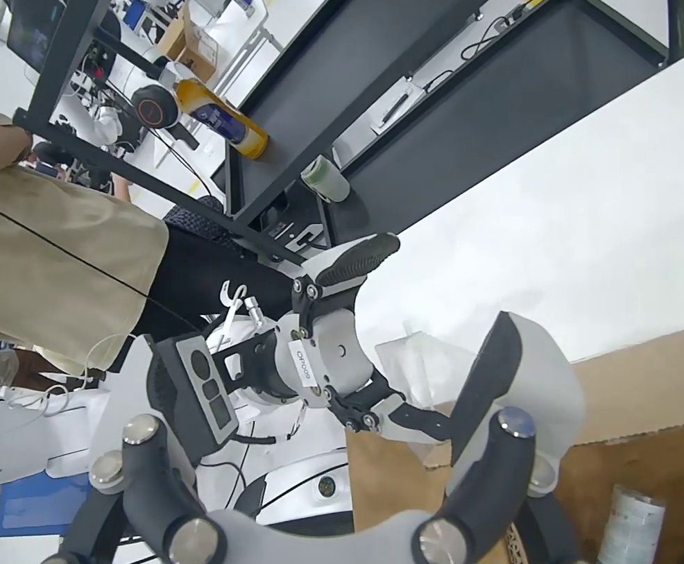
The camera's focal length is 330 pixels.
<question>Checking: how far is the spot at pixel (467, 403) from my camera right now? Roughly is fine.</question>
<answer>It's about 4 inches away.</answer>
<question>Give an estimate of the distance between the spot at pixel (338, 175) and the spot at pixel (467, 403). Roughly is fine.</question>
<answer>Around 37 inches.</answer>
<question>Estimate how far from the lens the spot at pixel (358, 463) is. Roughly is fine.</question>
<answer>About 12 inches from the camera.</answer>
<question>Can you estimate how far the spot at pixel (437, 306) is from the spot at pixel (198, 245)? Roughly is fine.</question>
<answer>Estimated: 23 inches.</answer>
